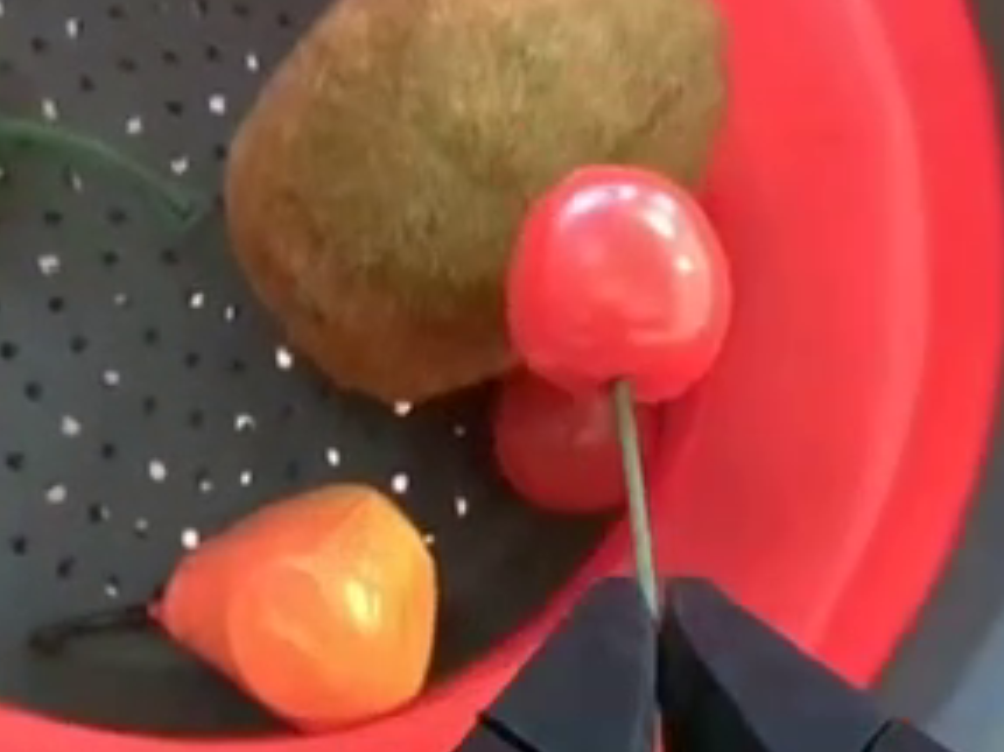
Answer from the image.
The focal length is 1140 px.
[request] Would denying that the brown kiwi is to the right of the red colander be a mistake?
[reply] no
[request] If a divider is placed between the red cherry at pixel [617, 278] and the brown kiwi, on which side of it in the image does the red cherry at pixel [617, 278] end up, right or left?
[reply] right
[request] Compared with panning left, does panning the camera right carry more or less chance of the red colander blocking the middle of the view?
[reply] more
